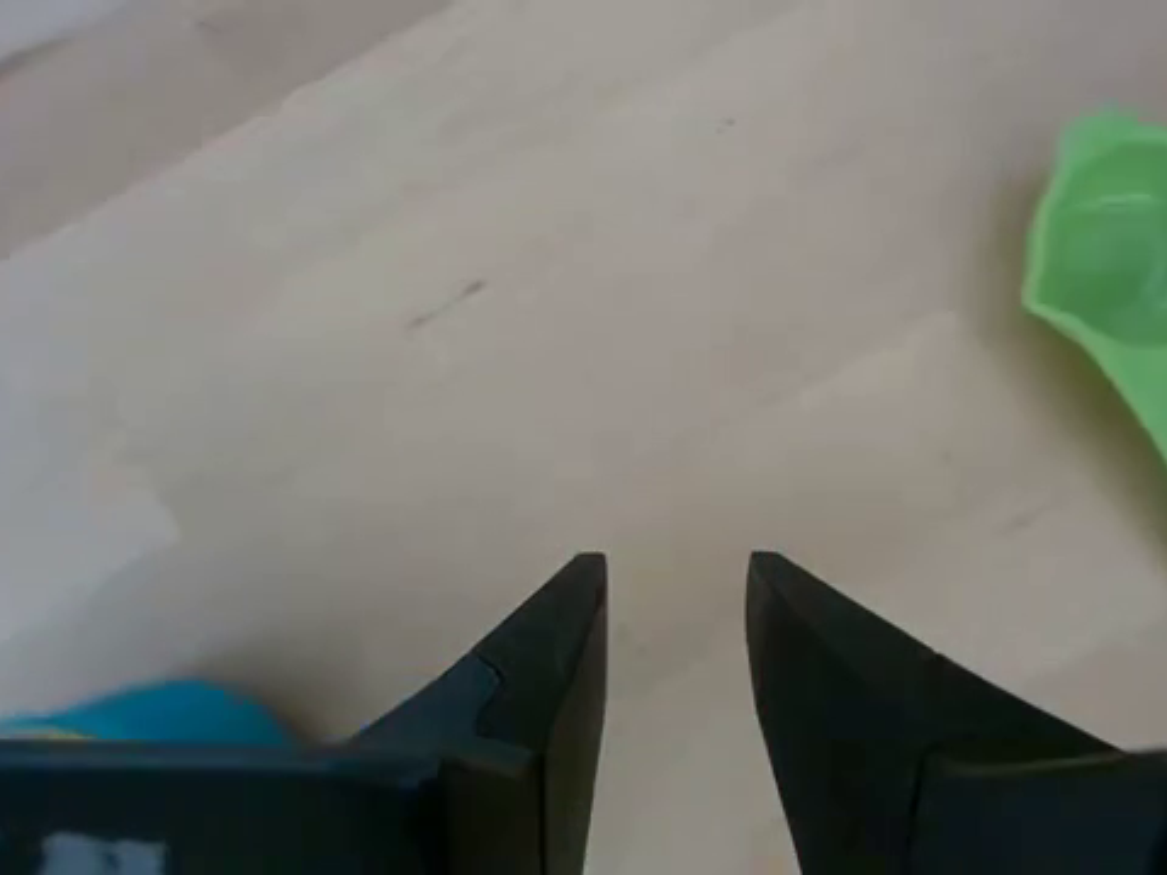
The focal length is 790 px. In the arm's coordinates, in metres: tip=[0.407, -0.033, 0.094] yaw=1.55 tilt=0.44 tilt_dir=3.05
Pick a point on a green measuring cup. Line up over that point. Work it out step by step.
Green measuring cup: pixel (1153, 275)
Where the gripper would land: (628, 553)
Gap right in the picture ≈ 0.131 m
Gap up in the picture ≈ 0.069 m
Picture right, in the arm's axes = (cos(yaw), sin(yaw)) = (cos(1.55), sin(1.55)) = (0.021, 1.000)
Picture up, in the arm's axes = (-sin(yaw), cos(yaw)) = (-1.000, 0.021)
Move = gap right × picture right + gap up × picture up = 0.131 × (0.021, 1.000) + 0.069 × (-1.000, 0.021) = (-0.066, 0.132) m
Goal = tip + move = (0.407, -0.033) + (-0.066, 0.132) = (0.341, 0.099) m
Length of the move = √((-0.066)² + 0.132²) = 0.148 m
Lined up before moving (within 0.02 m)? 0.148 ≥ 0.02, so no
